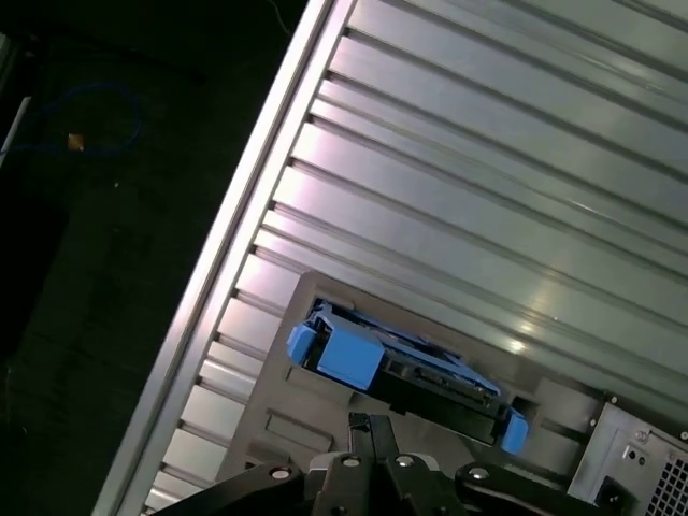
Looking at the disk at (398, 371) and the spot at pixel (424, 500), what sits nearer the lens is the spot at pixel (424, 500).
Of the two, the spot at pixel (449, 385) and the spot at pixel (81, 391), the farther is the spot at pixel (81, 391).
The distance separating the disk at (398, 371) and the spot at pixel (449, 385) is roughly 2.6cm.
